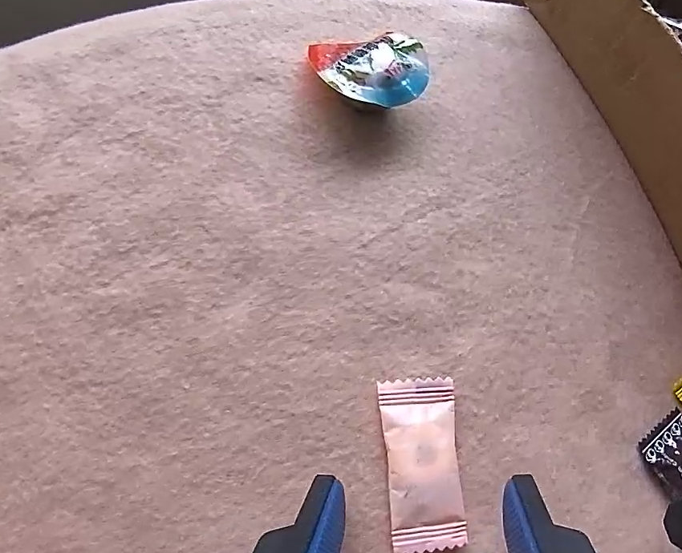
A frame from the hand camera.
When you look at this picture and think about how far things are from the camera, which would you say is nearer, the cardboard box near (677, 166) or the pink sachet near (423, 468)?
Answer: pink sachet
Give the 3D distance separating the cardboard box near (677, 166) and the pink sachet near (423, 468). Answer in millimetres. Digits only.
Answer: 155
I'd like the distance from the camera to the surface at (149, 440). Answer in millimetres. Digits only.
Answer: 120
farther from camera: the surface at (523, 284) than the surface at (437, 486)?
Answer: Yes.
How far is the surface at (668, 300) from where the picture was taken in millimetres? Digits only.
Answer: 170
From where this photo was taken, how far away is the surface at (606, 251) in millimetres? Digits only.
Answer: 171
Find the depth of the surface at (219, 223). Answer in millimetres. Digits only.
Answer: 146
